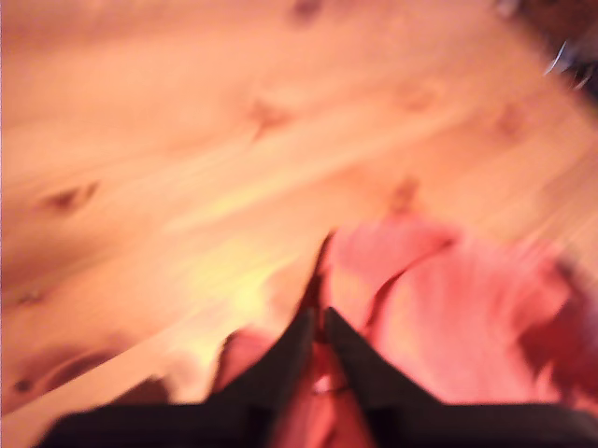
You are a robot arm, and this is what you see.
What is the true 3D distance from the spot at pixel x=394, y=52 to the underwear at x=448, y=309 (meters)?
The distance of the spot at pixel x=394, y=52 from the underwear at x=448, y=309 is about 0.258 m.

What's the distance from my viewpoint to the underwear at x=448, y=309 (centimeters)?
The underwear at x=448, y=309 sits 30.1 cm from the camera.

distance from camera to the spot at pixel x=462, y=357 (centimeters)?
Looking through the camera, the spot at pixel x=462, y=357 is about 28.8 cm away.

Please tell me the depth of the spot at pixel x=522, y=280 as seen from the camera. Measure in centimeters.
Along the camera's viewing axis, the spot at pixel x=522, y=280 is 33.2 cm out.

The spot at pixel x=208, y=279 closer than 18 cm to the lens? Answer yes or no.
No

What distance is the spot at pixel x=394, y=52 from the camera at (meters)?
The spot at pixel x=394, y=52 appears at a camera distance of 0.414 m.

